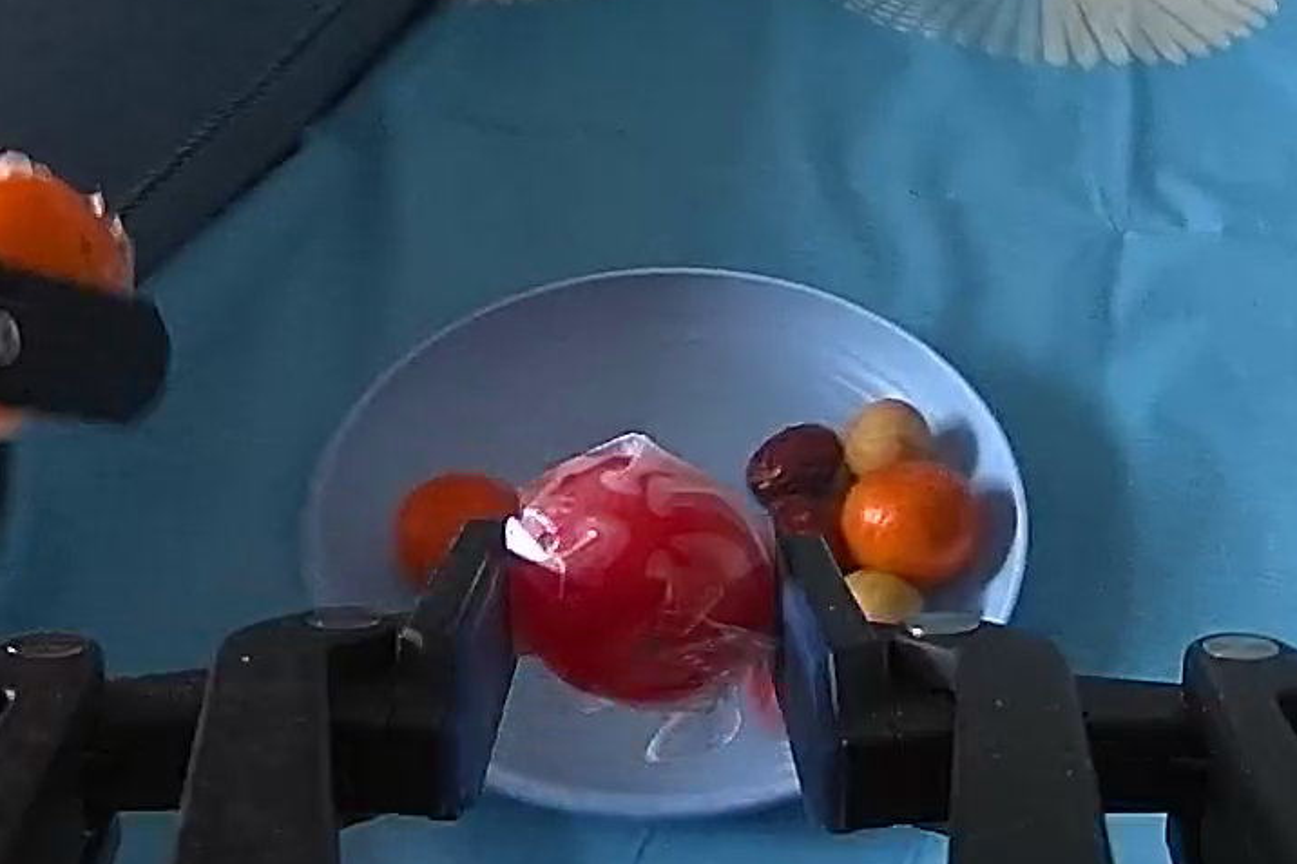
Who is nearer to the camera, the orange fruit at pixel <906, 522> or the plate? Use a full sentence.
From the camera's viewpoint, the closer of the orange fruit at pixel <906, 522> and the plate is the orange fruit.

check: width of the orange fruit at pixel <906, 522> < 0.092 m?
yes

